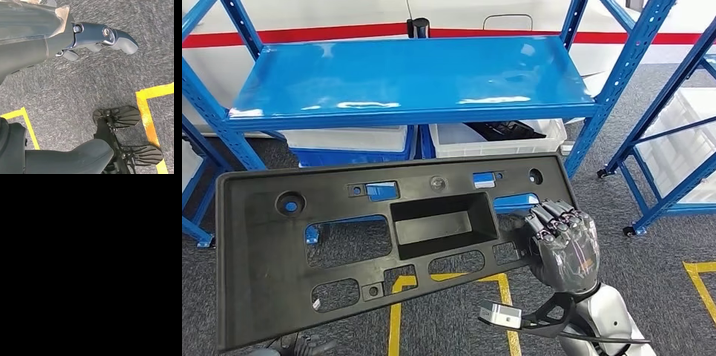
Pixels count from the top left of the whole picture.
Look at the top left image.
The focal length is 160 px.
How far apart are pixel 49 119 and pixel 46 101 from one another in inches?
3.04

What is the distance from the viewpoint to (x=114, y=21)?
18.92 inches

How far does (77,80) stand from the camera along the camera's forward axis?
583 mm

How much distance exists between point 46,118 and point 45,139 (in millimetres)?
109

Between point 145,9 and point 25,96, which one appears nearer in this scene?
point 145,9

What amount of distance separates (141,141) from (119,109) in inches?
5.34

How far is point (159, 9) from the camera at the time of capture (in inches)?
16.58

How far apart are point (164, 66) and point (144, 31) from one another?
11.9 cm

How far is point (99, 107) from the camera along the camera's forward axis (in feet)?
1.86

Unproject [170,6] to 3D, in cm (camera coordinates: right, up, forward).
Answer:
(22.6, 21.6, 40.6)

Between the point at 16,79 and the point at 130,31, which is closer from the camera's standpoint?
the point at 130,31

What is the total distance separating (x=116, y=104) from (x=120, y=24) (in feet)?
0.85

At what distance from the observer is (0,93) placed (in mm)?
774

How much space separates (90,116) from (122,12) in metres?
0.37

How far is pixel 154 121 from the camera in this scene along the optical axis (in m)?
0.49

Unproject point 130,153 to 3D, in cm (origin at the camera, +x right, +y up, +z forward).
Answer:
(15.3, -22.9, 53.1)

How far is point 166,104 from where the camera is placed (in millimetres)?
465

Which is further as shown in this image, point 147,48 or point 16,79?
point 16,79

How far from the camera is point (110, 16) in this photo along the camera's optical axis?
481mm

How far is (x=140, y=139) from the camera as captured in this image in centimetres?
52.4

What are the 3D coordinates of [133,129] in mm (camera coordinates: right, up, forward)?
(159, -146, 528)
